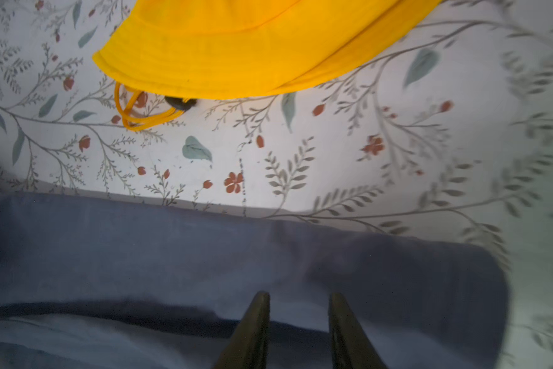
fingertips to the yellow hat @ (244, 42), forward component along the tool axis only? 12.8 cm along the approach axis.
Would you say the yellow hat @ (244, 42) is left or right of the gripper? left
